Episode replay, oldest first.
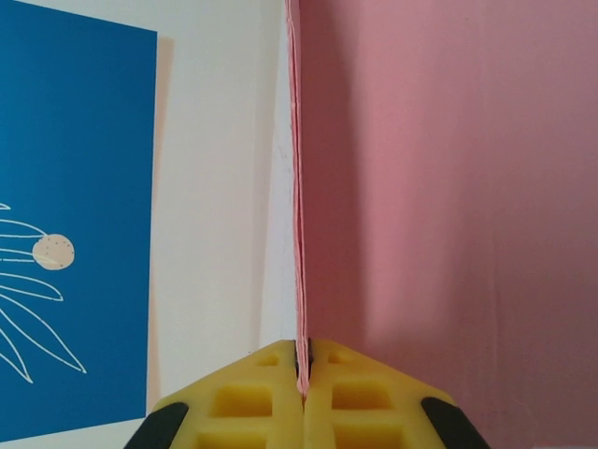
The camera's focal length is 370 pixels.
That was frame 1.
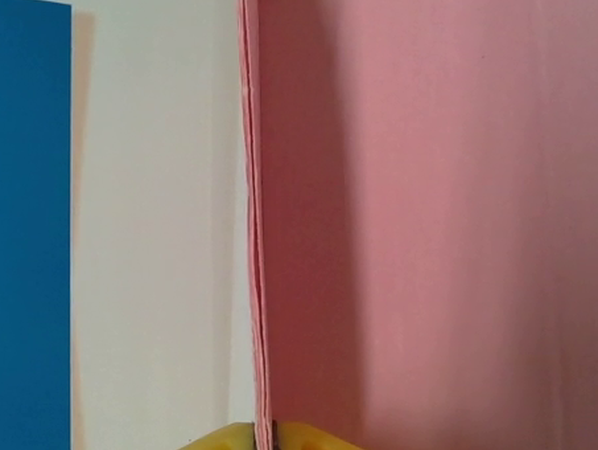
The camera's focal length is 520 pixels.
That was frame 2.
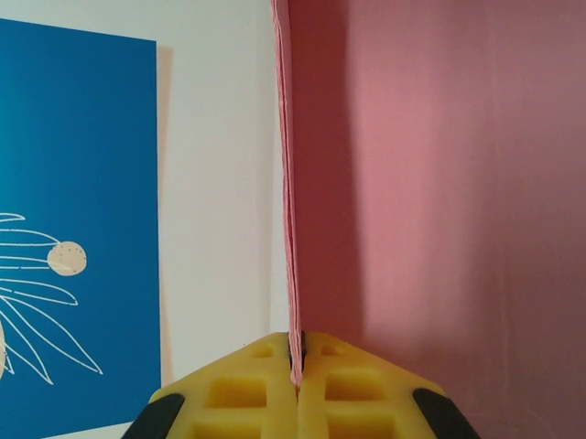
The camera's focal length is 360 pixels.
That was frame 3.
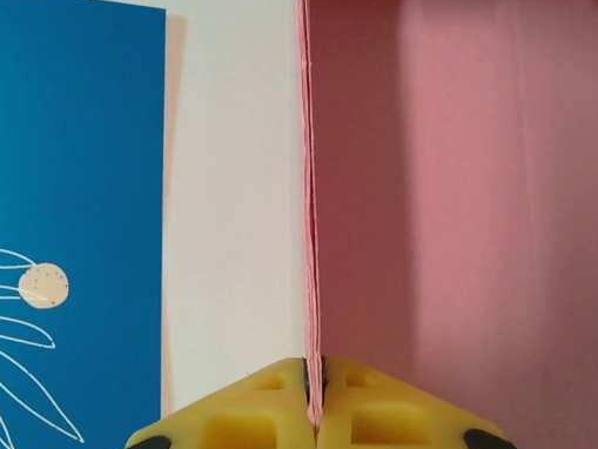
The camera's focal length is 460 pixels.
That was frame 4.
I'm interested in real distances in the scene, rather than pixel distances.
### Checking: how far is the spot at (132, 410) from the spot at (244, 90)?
28.7 centimetres

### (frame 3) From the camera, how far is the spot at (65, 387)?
37.8 centimetres

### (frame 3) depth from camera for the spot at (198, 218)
40.5 centimetres

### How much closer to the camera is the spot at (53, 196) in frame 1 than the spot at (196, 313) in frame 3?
6.1 centimetres

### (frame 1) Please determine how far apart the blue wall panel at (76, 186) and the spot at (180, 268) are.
13.2 centimetres

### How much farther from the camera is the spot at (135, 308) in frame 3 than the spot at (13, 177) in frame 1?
5.3 centimetres

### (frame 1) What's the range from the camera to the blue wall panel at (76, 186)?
36.1 centimetres

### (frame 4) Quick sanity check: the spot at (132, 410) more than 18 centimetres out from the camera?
yes

